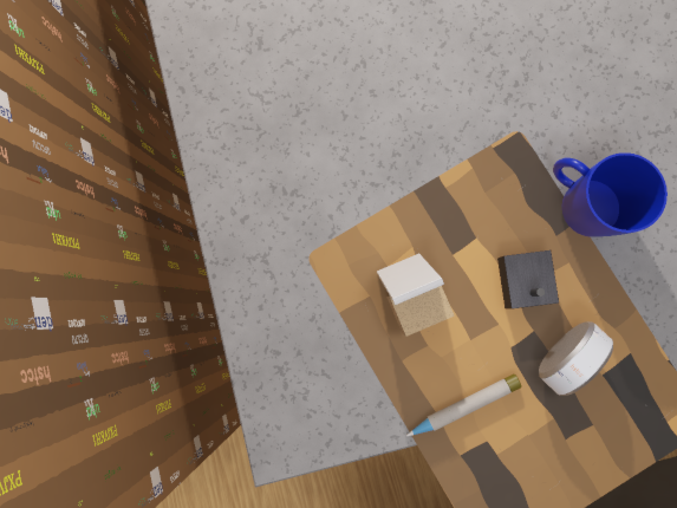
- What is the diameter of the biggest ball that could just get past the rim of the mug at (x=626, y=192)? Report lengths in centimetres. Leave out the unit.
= 7.9
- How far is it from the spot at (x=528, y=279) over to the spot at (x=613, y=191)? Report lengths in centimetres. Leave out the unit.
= 15.9
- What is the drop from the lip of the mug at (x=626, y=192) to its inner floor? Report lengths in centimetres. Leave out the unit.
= 10.9
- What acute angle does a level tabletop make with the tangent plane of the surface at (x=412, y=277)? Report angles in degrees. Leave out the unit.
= 71
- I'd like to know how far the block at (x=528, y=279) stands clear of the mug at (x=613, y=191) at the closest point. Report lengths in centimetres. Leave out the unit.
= 4.2
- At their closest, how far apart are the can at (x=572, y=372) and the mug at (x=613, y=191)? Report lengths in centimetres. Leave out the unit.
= 9.7
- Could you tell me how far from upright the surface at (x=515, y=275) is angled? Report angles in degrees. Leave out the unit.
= 90
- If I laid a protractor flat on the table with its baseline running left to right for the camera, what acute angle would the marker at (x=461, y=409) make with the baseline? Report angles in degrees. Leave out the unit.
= 26
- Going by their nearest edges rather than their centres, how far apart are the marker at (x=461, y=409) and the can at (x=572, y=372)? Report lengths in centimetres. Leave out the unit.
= 2.4
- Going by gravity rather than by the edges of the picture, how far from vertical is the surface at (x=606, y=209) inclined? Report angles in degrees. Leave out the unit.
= 90
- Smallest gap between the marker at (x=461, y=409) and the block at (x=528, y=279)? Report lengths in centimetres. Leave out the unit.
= 7.5
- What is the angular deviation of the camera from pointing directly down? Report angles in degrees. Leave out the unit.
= 5
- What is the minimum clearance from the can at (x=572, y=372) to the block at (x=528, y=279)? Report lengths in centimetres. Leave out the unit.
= 3.5
